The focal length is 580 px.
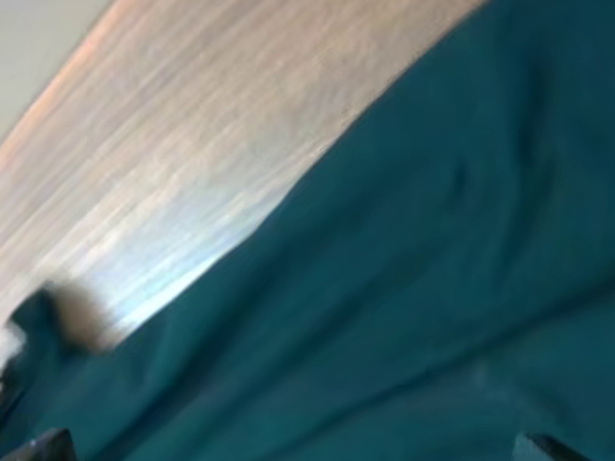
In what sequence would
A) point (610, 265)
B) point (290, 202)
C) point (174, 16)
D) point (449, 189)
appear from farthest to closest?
point (174, 16) → point (290, 202) → point (449, 189) → point (610, 265)

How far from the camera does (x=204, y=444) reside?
0.332 metres

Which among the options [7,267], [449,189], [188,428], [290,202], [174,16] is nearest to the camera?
[449,189]

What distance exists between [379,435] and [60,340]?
26.4 cm

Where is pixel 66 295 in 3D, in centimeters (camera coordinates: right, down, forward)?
(-18.6, 5.1, 44.0)

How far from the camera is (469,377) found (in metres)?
0.243

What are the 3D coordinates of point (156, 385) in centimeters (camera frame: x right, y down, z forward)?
(-8.9, 9.2, 33.5)

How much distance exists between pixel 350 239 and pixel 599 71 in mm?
129

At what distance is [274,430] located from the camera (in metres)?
0.303

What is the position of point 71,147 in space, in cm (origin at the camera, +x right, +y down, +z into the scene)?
(-18.8, -6.6, 45.8)

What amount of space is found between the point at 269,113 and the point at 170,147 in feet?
0.283

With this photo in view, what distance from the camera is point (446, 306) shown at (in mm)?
254

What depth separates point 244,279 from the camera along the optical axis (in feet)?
1.005

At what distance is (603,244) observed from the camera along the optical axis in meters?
0.218

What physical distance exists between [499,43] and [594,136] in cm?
5.9

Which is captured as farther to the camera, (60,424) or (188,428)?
(60,424)

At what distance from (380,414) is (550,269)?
10.2 centimetres

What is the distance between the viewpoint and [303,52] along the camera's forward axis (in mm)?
321

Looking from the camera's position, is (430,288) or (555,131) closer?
(555,131)

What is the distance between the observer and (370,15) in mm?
297

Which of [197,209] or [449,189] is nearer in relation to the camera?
[449,189]

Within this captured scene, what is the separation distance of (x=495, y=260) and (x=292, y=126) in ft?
0.449

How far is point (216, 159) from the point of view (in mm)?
355
